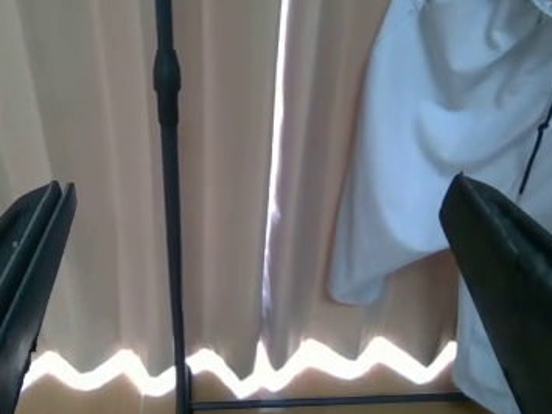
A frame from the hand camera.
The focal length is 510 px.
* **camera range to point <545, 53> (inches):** 25.0
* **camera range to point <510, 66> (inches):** 26.8
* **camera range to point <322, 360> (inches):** 48.4
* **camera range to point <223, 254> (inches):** 40.2
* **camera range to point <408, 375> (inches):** 48.2
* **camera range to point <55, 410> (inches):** 42.3
